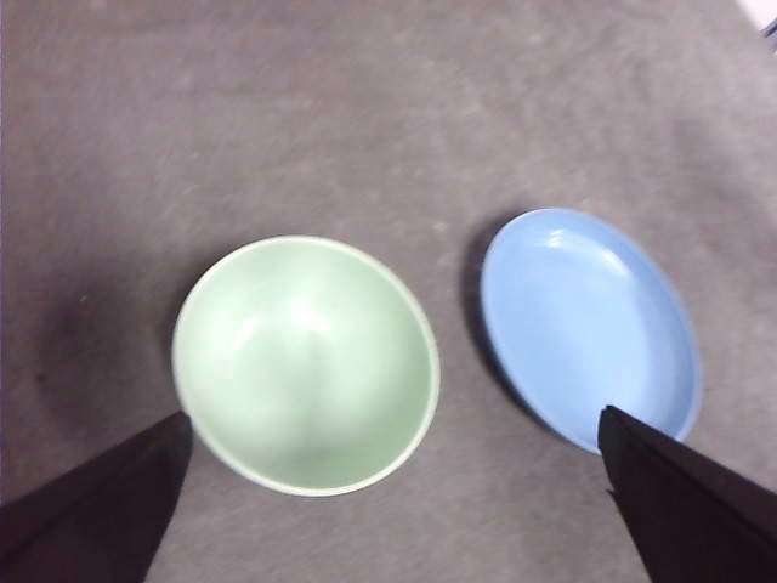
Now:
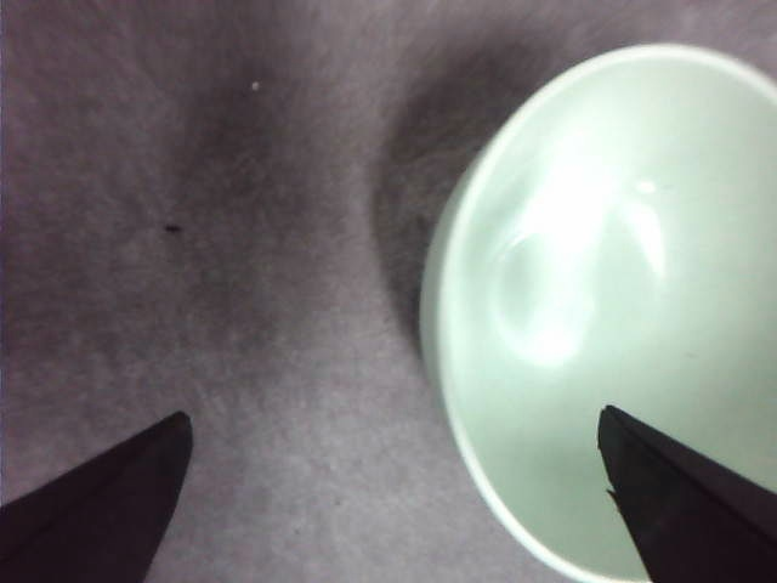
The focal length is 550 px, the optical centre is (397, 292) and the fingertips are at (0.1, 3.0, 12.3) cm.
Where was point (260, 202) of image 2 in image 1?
[91, 356]
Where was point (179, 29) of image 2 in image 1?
[37, 279]
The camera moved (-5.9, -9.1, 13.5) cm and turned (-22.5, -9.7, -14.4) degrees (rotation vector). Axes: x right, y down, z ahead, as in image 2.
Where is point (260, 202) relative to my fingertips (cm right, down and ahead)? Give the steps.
In image 1: (91, 356)
Lens distortion: small
Without the rotation = (91, 356) rotated by (22.5, 9.7, 14.4) degrees = (211, 74)
Parallax in y = 74 - 202 = -128 px
Pixels from centre = 74 - 292 = -218 px
Depth = (focal length * move down - pixels from centre * move ahead) / parallax = (550 * (-9.1) - (-218) * 13.5) / (-128) = (-5005 - (-2943)) / (-128) = -2062 / (-128) = 16.1 cm
Right of the camera = (x - centre x) * depth / focal length = (260 - 397) * 16.1 / 550 = -4.0 cm
Down from the camera = (y - centre y) * depth / focal length = (202 - 292) * 16.1 / 550 = -2.6 cm
Offset = (right, down, depth) - fingertips = (-4.0, -2.6, 16.1) - (0.1, 3.0, 12.3) = (-4.1, -5.6, 3.8) cm
If I closed now, would that point be between the fingertips? no
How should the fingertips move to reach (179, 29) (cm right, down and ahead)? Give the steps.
In image 1: (37, 279)
Lens distortion: small
Without the rotation = (37, 279) rotated by (22.5, 9.7, 14.4) degrees = (166, -22)
Parallax in y = -22 - 29 = -51 px
Pixels from centre = -22 - 292 = -314 px
Depth = (focal length * move down - pixels from centre * move ahead) / parallax = (550 * (-9.1) - (-314) * 13.5) / (-51) = (-5005 - (-4239)) / (-51) = -766 / (-51) = 15.0 cm
Right of the camera = (x - centre x) * depth / focal length = (179 - 397) * 15.0 / 550 = -5.9 cm
Down from the camera = (y - centre y) * depth / focal length = (29 - 292) * 15.0 / 550 = -7.2 cm
Offset = (right, down, depth) - fingertips = (-5.9, -7.2, 15.0) - (0.1, 3.0, 12.3) = (-6.0, -10.2, 2.7) cm
If I closed now, would that point be between the fingertips? no
